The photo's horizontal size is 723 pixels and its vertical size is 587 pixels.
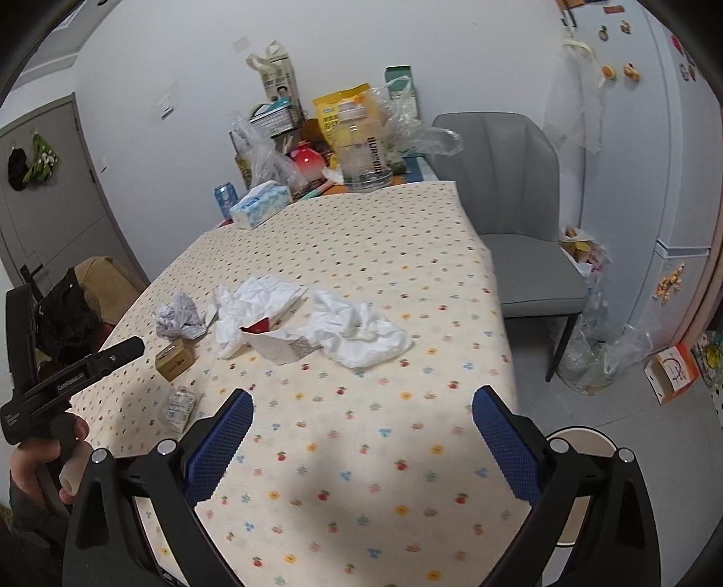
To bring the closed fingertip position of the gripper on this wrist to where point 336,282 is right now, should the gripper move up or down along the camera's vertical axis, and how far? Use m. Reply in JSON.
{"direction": "up", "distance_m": 0.071}

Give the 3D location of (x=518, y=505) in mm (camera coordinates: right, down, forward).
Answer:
(97, 121, 119)

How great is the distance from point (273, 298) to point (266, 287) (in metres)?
0.070

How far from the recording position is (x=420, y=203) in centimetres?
49.2

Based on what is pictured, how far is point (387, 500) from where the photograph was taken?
0.477 ft

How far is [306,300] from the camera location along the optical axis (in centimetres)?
32.8

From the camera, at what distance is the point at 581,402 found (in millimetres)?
765

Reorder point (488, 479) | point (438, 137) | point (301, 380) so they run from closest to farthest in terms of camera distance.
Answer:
point (488, 479), point (301, 380), point (438, 137)

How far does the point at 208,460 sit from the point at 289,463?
12.9cm

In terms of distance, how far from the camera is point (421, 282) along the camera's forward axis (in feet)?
1.003

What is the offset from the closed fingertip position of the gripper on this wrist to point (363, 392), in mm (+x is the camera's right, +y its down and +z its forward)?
(0, 29, 87)

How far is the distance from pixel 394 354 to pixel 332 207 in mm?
442

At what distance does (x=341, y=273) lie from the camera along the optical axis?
35.9 cm

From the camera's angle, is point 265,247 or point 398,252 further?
point 265,247

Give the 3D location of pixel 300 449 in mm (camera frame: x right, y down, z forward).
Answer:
(-46, 105, 186)

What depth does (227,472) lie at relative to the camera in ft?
0.580

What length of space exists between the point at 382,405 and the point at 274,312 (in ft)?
0.501

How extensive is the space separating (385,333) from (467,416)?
0.097 meters

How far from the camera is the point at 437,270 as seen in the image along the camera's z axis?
0.316 m

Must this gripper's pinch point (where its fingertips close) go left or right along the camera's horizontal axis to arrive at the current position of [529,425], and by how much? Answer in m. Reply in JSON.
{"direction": "right", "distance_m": 0.055}

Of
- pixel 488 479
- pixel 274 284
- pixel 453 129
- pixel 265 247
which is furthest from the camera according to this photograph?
pixel 453 129

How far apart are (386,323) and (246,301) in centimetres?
15.6

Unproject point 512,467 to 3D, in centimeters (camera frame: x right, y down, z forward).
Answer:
(4.9, 5.1, 7.0)

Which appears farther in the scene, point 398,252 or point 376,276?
point 398,252

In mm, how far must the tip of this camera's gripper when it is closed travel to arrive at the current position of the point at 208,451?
78

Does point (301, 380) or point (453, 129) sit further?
point (453, 129)

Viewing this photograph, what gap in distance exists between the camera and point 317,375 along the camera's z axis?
0.239 metres
